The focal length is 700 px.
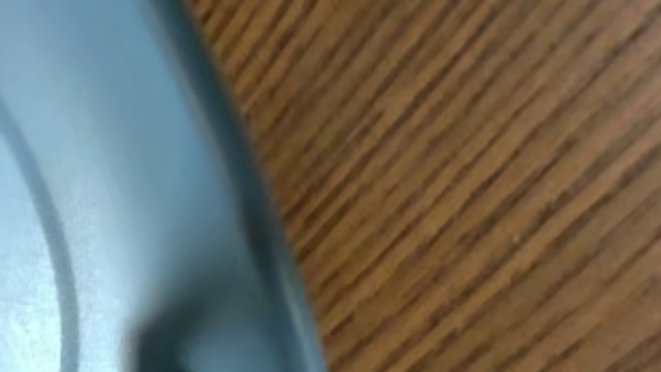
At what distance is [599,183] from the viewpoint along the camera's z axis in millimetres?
87

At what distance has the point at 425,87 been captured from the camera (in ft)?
0.28

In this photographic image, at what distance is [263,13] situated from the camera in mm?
85

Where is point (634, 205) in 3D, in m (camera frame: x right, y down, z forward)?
(0.035, 0.002, 0.088)

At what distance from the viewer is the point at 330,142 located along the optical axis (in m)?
0.09

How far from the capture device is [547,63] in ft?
0.28

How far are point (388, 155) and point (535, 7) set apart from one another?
0.078 feet

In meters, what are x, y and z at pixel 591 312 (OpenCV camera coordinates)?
(0.032, 0.016, 0.092)

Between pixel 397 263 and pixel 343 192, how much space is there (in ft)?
0.04

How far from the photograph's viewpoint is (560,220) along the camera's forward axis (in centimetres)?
8.9

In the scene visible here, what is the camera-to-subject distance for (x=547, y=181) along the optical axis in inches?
3.46

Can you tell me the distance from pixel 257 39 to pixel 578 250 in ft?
0.15

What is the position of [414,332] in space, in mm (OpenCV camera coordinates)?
(11, 19, 96)

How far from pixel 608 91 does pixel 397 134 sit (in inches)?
0.94

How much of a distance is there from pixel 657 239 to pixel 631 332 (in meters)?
0.01

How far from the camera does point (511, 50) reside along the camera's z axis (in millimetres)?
84

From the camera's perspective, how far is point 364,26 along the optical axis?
8.4 centimetres
